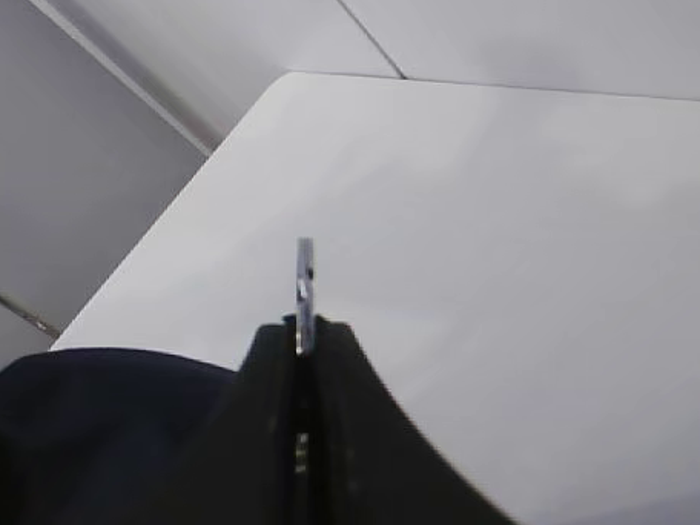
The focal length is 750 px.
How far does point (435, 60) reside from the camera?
52.7 cm

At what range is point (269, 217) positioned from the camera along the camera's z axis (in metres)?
0.59

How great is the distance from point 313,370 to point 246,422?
15 millimetres

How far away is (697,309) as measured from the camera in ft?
1.05

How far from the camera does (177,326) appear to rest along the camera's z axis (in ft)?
1.92

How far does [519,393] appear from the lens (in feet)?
1.15

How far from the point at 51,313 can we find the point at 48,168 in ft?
0.83

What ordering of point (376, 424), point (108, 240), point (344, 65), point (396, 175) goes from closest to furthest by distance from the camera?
1. point (376, 424)
2. point (396, 175)
3. point (344, 65)
4. point (108, 240)

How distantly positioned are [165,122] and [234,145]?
64.1cm

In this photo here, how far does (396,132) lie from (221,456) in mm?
482

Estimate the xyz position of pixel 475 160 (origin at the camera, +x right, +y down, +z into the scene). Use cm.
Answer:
(7.7, -6.3, 46.8)

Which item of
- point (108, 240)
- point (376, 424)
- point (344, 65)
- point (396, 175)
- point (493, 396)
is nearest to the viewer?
point (376, 424)

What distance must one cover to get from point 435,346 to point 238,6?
1.414 feet

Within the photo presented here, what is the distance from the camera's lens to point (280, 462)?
3.12 inches

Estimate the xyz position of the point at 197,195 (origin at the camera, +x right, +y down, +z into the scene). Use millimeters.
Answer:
(-146, -64, 712)

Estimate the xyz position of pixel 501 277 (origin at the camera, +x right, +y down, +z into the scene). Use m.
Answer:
(0.078, 0.007, 0.398)

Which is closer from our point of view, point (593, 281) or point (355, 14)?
point (593, 281)

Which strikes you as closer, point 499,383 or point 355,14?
point 499,383

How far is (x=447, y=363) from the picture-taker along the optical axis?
387mm

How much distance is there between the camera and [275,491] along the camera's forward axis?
0.07 meters

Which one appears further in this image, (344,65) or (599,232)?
(344,65)

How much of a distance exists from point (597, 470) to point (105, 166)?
113.0 centimetres

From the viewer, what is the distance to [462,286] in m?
0.41
